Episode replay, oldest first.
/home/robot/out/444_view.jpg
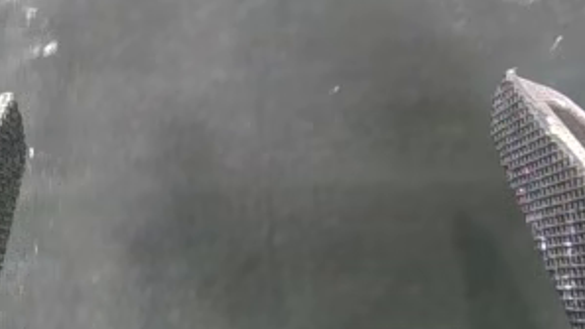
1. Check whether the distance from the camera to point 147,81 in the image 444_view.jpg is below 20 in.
Yes
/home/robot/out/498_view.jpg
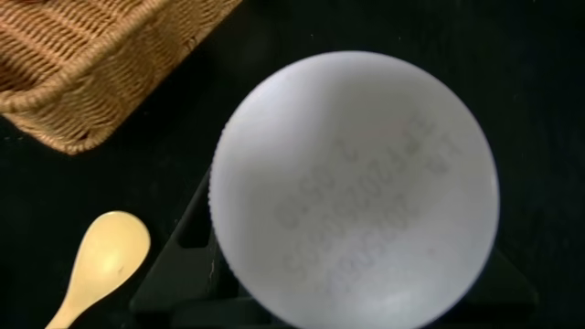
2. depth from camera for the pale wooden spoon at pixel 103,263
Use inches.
7.4
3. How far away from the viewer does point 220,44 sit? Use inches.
10.3
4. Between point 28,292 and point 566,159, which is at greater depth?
point 566,159
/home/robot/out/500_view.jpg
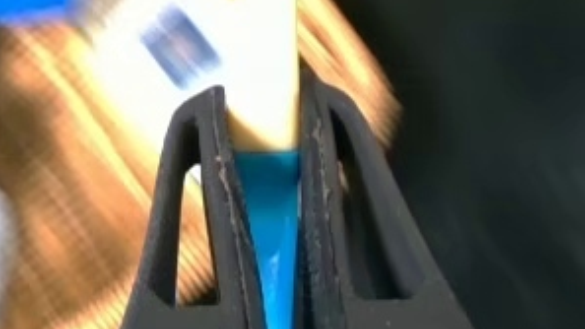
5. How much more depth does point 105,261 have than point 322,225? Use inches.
6.8
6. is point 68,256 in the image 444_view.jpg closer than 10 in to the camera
Yes
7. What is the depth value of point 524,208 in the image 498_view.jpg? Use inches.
10.2
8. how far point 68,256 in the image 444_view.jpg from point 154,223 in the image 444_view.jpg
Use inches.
1.2
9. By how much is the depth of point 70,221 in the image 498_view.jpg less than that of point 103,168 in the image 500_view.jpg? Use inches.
2.7
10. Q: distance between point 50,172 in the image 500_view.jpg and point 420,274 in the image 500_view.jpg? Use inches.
8.6
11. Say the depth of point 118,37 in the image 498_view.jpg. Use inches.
6.8
